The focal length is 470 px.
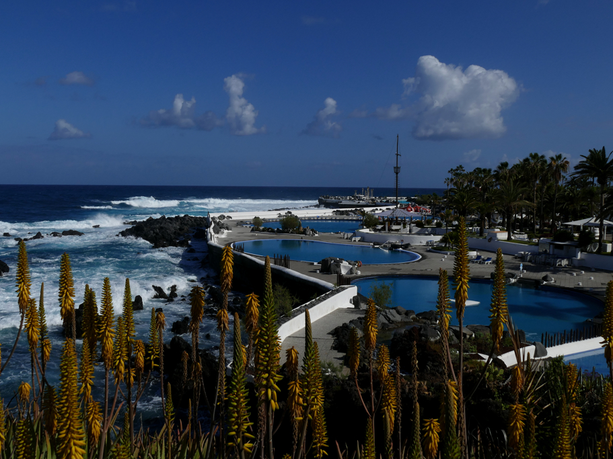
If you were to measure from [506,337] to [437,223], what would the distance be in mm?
40238

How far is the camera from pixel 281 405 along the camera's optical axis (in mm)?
10597

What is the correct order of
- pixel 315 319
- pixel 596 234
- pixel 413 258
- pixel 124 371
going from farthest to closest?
pixel 596 234, pixel 413 258, pixel 315 319, pixel 124 371

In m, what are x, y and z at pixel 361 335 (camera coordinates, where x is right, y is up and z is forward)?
(1.86, -3.64, 15.97)

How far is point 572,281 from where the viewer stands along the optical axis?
2783 centimetres

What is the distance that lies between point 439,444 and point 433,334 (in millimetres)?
11689

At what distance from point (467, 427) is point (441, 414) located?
6856 millimetres

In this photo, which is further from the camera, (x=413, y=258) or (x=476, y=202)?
(x=476, y=202)

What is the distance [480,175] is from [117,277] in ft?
173

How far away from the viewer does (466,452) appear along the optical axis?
344 centimetres

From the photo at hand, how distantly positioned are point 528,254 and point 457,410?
115 ft

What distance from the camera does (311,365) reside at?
10.9ft

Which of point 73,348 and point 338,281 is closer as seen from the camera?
point 73,348

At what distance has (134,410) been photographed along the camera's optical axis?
4.21 m

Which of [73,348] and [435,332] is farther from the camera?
[435,332]

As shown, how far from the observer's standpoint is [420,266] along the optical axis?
33.5 m

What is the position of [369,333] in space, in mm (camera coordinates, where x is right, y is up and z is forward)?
(635, -1052, 4705)

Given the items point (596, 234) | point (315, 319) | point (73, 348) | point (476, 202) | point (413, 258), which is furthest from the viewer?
point (596, 234)

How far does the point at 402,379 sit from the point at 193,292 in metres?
7.16

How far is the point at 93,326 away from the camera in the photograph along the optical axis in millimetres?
3593

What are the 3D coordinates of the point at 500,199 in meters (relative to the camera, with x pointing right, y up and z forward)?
(18.57, 2.89, 44.96)

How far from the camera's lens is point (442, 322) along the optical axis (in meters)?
3.70

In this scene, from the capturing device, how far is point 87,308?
3548 mm
